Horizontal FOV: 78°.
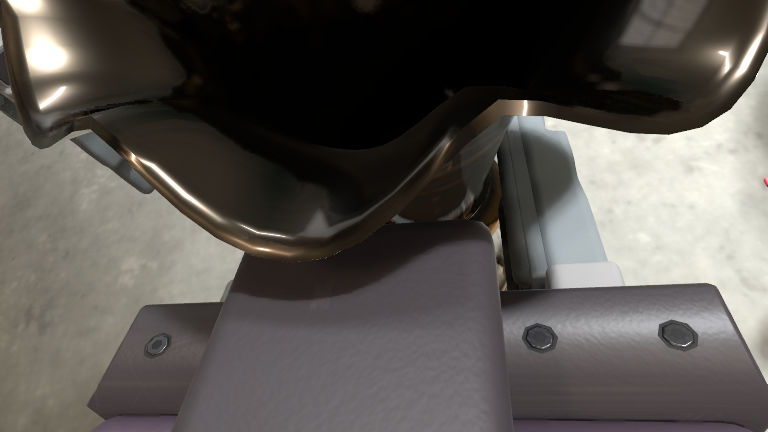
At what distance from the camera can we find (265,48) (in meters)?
0.101

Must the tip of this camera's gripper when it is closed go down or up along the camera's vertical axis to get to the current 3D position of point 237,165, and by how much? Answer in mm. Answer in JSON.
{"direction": "down", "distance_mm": 23}

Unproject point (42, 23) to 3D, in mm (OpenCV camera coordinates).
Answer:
(-47, -27, 65)

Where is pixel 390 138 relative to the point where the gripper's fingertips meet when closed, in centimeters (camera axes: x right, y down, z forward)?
(-1.2, 0.5, -0.8)

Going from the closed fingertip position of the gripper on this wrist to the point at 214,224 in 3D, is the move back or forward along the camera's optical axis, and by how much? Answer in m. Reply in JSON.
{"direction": "back", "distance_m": 0.109}

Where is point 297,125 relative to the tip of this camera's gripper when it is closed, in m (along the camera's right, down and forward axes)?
(-0.033, 0.009, -0.052)

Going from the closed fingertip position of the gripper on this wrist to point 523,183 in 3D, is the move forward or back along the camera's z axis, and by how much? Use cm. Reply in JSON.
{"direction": "back", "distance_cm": 4.9}

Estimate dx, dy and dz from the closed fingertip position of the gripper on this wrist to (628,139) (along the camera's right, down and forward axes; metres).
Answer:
(0.372, -0.092, 0.591)

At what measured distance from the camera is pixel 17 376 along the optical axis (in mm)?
779

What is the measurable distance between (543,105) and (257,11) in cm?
8.0

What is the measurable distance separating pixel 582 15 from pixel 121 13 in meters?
0.069

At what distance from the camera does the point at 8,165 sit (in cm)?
101.2

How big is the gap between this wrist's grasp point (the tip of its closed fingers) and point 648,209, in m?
0.652

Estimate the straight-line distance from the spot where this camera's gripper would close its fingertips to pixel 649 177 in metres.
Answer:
0.678

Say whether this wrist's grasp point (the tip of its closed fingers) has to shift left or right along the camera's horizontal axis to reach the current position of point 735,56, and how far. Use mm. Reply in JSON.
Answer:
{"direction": "right", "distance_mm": 20}

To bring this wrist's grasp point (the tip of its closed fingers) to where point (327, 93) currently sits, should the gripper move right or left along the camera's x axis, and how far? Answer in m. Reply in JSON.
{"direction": "left", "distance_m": 0.028}

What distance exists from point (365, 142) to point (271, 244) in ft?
0.315

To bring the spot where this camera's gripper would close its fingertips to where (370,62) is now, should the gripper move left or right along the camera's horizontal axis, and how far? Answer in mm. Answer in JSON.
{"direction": "left", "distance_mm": 18}

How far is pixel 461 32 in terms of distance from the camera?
4.51 inches

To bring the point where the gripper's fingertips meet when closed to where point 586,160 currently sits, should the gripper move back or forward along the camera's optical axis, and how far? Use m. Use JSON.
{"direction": "forward", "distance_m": 0.590}
